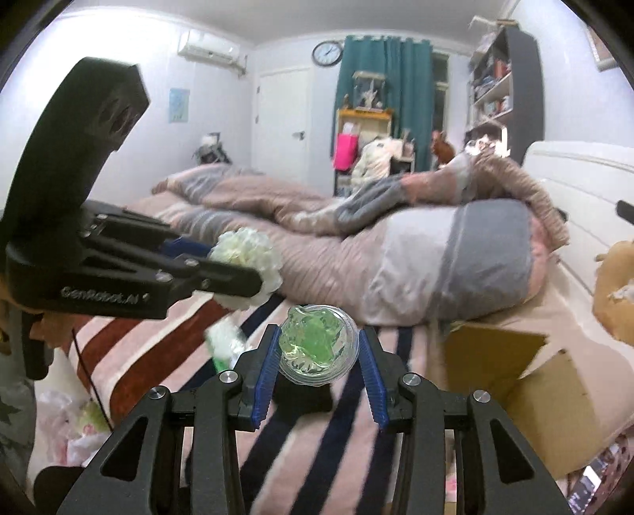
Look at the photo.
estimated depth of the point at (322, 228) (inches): 24.6
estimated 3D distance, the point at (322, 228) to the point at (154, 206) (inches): 24.0
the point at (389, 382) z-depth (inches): 3.1
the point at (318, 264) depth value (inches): 19.3
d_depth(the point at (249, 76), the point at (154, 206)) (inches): 75.5
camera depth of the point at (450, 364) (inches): 8.7
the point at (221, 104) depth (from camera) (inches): 95.8
